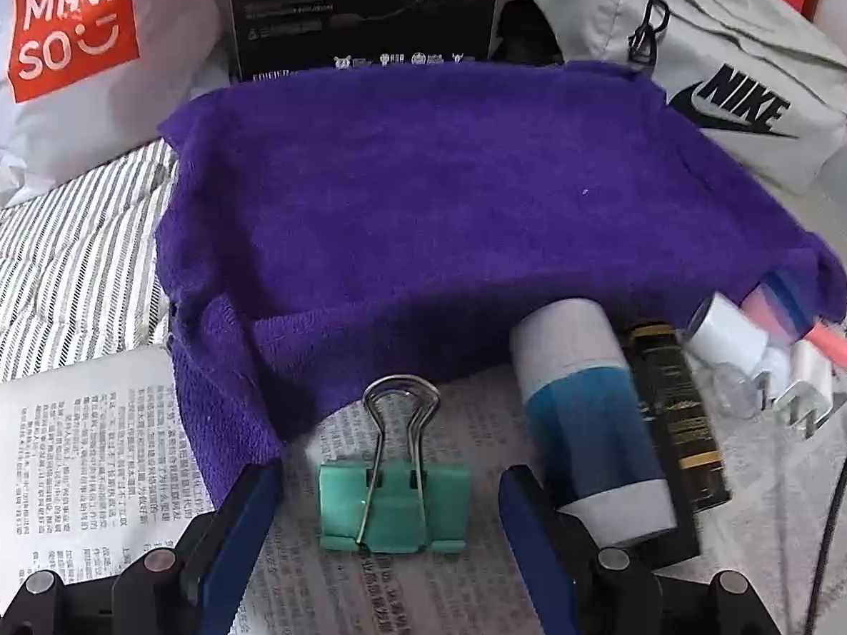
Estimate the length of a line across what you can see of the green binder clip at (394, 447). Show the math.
True size ~ 5.3 cm
Endpoints: (394, 375), (394, 553)
Size in the image = 553 - 375 = 178 px
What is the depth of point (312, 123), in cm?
23.5
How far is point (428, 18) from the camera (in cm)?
26.9
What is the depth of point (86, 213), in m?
0.213
